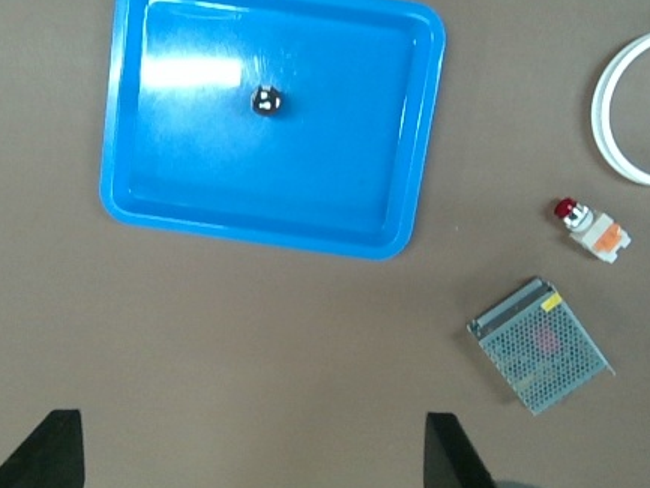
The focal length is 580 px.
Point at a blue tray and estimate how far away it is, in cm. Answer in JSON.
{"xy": [320, 174], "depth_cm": 63.6}
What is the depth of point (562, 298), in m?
0.656
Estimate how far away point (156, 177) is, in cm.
64.0
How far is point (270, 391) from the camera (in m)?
0.681
